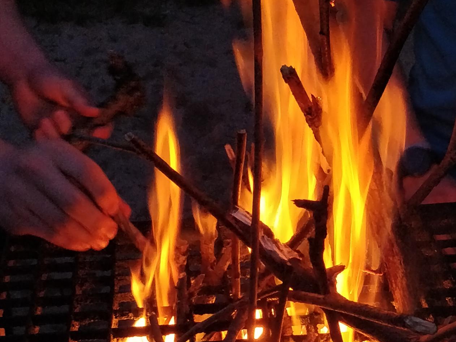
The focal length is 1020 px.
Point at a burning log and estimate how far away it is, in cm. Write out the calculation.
Position in the image: (237, 225)
Edge pixels: (126, 136), (315, 287)
Size in the image = sqrt((315 - 126)^2 + (287 - 136)^2) = 242 px
Physical size: about 24.6 cm
Depth = focal length * physical size / size in the image = 1020 * 24.6 / 242 = 103.7 cm
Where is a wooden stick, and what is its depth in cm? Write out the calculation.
Position in the image: (236, 204)
Edge pixels: (235, 297), (240, 130)
Size in the image = sqrt((240 - 235)^2 + (297 - 130)^2) = 167 px
Physical size: about 17.3 cm
Depth = focal length * physical size / size in the image = 1020 * 17.3 / 167 = 105.7 cm
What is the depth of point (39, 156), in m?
1.112
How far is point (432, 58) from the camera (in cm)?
135.2
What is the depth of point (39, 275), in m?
1.109
